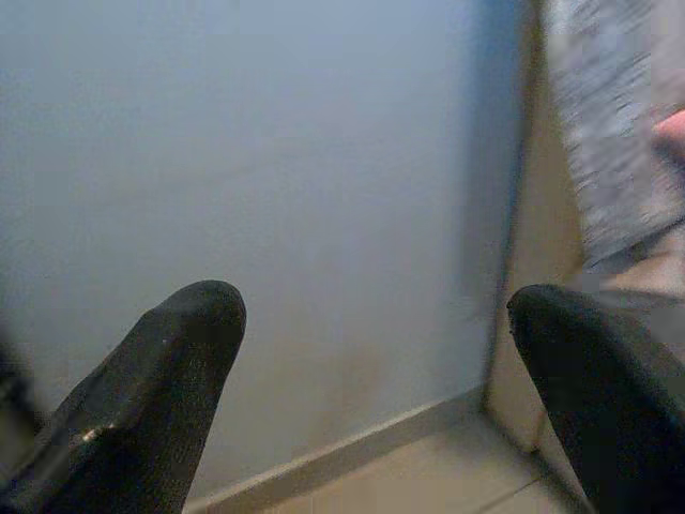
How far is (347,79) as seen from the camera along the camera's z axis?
1.630 ft

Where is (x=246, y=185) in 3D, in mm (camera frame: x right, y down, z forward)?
(-117, -85, 506)

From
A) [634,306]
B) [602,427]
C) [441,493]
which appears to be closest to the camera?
[602,427]

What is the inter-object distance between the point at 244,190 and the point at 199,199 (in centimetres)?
5.2

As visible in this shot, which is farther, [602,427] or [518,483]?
[518,483]

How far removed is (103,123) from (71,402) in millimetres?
437

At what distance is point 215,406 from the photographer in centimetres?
8.9

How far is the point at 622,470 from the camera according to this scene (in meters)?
0.067

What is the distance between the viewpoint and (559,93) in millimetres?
462

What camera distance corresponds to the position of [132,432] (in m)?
0.058

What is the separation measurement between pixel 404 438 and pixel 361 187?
1.804 feet

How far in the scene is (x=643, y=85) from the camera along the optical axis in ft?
1.530

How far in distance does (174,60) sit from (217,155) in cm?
10.2

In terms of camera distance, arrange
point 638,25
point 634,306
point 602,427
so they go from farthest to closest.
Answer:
1. point 634,306
2. point 638,25
3. point 602,427

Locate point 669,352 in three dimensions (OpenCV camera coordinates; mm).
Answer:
(50, 15, 67)

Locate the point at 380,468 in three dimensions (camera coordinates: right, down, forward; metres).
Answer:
(0.066, 0.410, 0.849)

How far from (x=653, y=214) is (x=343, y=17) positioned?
0.411 m

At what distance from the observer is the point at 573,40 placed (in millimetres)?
448

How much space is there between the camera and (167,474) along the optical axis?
0.223ft

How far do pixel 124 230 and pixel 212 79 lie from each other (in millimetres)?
188

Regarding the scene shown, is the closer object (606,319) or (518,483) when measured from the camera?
(606,319)

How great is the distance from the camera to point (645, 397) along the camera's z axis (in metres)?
0.062
